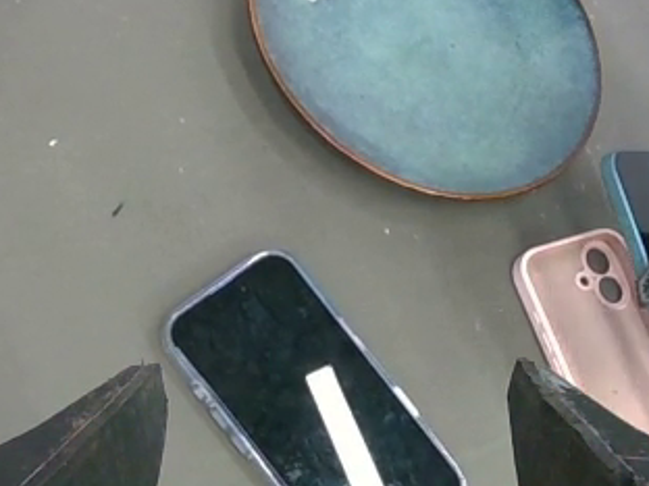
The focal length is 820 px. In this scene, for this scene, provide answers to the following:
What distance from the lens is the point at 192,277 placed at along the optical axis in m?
0.38

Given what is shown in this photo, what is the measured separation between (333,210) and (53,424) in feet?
1.01

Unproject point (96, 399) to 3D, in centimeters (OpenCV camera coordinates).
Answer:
(-3.5, 2.4, 12.3)

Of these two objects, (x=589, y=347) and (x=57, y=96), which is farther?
(x=589, y=347)

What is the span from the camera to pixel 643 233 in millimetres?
388

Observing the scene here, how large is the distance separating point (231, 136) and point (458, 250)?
0.432 ft

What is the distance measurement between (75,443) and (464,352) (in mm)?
323

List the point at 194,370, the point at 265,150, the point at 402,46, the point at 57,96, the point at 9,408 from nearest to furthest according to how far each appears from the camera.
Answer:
1. the point at 9,408
2. the point at 194,370
3. the point at 57,96
4. the point at 265,150
5. the point at 402,46

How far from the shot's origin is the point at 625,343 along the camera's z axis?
442mm

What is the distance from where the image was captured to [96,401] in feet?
0.40

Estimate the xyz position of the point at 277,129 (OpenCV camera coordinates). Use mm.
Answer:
(-24, -58, 420)

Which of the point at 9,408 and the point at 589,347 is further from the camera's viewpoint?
the point at 589,347

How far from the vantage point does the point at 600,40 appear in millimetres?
525

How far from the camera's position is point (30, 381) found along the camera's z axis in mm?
335

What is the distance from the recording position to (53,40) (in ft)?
1.30

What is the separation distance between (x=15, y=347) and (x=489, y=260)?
0.786ft

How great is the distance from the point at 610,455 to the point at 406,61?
379mm

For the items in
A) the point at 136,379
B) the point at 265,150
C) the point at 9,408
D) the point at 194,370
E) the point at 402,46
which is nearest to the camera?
the point at 136,379

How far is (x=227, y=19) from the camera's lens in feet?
1.43

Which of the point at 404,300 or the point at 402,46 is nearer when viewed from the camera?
the point at 404,300

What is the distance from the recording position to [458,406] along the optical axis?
0.40 m

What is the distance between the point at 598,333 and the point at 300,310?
0.565 feet

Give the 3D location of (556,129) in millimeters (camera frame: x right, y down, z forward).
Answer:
(129, -63, 455)
